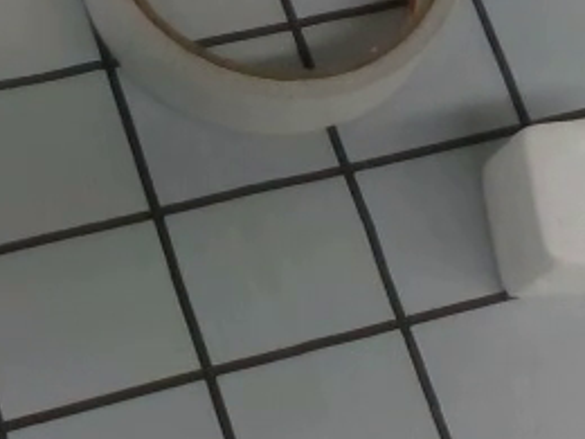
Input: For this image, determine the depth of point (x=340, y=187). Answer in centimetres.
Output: approximately 34.3 cm
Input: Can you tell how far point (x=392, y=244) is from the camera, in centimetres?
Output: approximately 34.0 cm
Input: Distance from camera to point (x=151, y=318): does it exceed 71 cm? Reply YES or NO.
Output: NO
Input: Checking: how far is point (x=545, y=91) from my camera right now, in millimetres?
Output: approximately 369 mm
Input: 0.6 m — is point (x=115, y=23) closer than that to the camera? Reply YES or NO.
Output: YES
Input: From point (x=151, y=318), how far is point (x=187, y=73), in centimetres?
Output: approximately 5.9 cm
